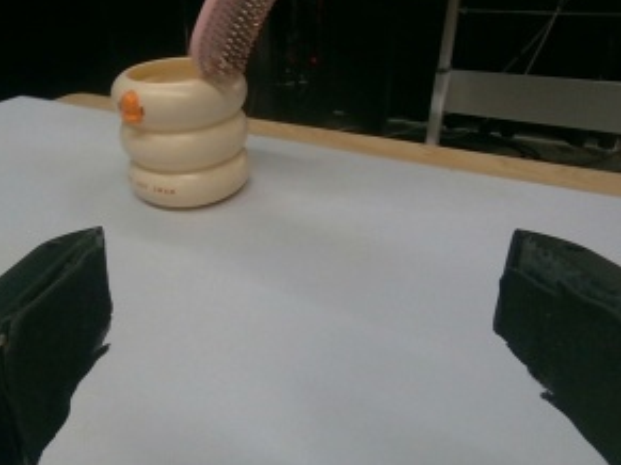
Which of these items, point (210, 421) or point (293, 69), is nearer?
point (210, 421)

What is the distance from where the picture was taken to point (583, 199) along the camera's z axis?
1.239 ft

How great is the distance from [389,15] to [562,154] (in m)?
0.880

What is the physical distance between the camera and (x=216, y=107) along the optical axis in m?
0.323

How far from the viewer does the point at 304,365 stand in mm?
231

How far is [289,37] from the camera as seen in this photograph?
1.808m

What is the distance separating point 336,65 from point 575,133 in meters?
0.977

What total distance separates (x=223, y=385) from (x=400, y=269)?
134mm

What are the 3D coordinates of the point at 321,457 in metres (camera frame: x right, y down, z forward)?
(0.004, 0.092, 0.192)

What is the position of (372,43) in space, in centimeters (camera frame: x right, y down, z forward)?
(21.9, -68.8, 171.6)

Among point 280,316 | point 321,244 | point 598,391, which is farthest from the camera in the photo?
point 321,244

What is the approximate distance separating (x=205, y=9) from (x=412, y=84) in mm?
1615

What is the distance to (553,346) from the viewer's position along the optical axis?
3.28 inches

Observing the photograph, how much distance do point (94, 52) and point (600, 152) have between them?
1.896 metres

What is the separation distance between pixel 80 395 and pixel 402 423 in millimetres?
149

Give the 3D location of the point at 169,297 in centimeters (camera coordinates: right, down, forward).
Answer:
(-8.4, 3.9, 27.0)

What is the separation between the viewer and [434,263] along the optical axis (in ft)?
0.998

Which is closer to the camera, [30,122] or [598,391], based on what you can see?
[598,391]

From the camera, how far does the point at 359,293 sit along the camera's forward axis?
27.9cm

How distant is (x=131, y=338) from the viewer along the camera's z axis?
242 millimetres

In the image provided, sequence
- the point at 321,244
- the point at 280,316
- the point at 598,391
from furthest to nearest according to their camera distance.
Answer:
the point at 321,244 → the point at 280,316 → the point at 598,391

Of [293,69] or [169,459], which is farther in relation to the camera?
[293,69]

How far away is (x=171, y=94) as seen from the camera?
30.6cm
